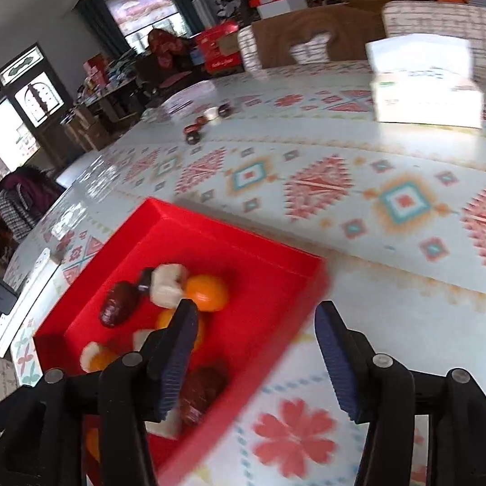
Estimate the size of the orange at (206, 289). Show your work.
Real size ≈ 2.7 cm
Edges: (206, 275), (206, 311)
Size in the image = 311 − 275 = 36 px
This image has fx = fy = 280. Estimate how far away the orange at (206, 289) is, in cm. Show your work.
Distance = focal length × real size ÷ size in the image = 280 × 2.7 ÷ 36 = 21.0 cm
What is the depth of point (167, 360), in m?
0.077
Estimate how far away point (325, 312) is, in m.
0.101
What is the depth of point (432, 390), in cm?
6.1
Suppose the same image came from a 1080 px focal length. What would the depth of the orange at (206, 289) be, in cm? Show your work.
Distance = focal length × real size ÷ size in the image = 1080 × 2.7 ÷ 36 = 81.0 cm
